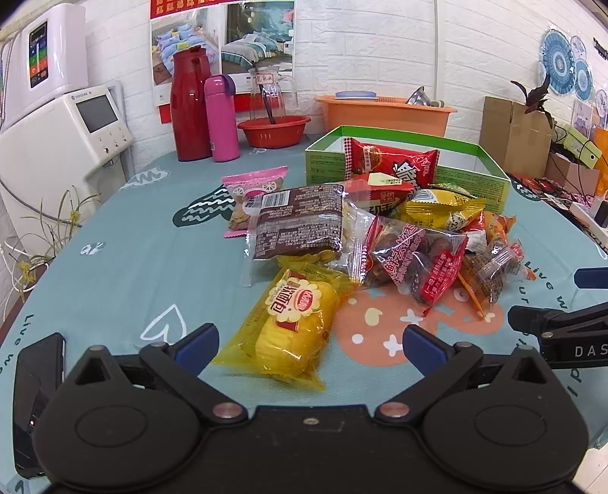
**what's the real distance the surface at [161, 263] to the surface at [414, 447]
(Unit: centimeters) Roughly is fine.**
30

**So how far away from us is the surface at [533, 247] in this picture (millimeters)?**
285

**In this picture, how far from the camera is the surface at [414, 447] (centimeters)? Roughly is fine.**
5

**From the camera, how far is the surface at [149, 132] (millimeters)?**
676

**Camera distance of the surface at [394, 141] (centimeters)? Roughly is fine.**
49

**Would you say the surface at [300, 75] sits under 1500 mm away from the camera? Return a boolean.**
True

